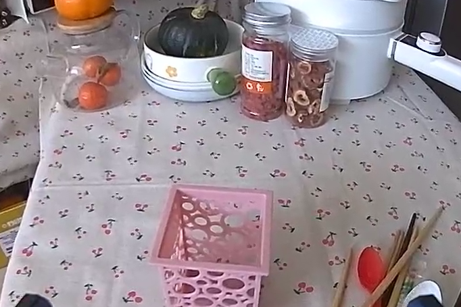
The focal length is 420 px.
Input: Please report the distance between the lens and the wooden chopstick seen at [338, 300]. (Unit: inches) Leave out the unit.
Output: 13.4
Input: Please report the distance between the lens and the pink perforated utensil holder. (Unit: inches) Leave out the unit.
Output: 13.8
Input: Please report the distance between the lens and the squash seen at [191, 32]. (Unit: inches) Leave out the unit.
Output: 21.0
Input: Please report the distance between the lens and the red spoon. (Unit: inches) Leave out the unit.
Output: 14.0
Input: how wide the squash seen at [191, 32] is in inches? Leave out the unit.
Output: 3.9
